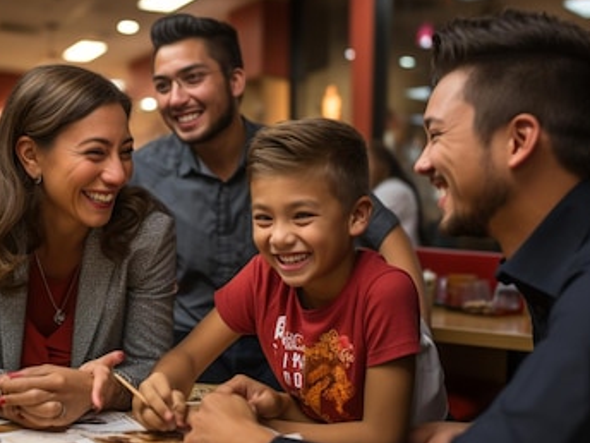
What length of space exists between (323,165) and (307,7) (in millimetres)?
7247

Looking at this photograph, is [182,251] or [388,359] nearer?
[388,359]

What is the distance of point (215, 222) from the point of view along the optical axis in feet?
7.82

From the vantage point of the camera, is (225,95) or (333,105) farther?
(333,105)

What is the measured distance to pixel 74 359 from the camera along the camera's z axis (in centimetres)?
169

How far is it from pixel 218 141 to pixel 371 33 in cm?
434

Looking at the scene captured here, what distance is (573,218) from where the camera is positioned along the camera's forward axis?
1129 millimetres

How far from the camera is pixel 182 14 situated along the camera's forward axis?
2.51 metres

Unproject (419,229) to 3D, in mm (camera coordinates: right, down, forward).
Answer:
(712, 44, 4622)

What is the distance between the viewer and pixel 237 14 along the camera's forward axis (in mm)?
8746

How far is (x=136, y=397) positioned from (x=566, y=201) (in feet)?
2.55

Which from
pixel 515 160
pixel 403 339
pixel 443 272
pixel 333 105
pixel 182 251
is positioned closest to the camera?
pixel 515 160

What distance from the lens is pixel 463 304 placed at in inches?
121

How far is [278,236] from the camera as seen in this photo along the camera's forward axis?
1.49 m

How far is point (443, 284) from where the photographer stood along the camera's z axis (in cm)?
320

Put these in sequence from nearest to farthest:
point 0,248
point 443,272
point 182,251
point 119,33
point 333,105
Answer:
point 0,248 < point 182,251 < point 443,272 < point 119,33 < point 333,105

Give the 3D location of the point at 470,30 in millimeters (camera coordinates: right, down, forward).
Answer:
(266, -290, 1225)

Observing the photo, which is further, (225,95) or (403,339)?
(225,95)

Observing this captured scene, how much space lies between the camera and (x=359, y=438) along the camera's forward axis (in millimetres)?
1296

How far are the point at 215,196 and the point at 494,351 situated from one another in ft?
3.45

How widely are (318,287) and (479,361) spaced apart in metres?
1.31

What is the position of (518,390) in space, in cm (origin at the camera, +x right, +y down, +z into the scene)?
(26, 20, 95)

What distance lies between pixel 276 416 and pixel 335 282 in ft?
0.90
